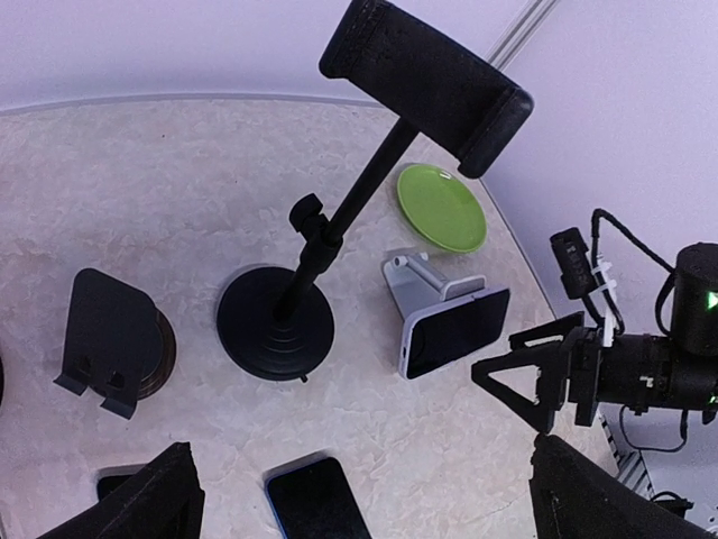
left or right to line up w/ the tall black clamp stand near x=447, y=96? Right
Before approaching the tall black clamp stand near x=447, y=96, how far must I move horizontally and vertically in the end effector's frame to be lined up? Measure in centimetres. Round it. Right 3 centimetres; up 9 centimetres
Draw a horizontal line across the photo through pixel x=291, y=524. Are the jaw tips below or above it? Above
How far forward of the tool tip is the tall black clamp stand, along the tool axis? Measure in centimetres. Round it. 8 centimetres
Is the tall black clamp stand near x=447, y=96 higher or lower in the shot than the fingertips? Higher
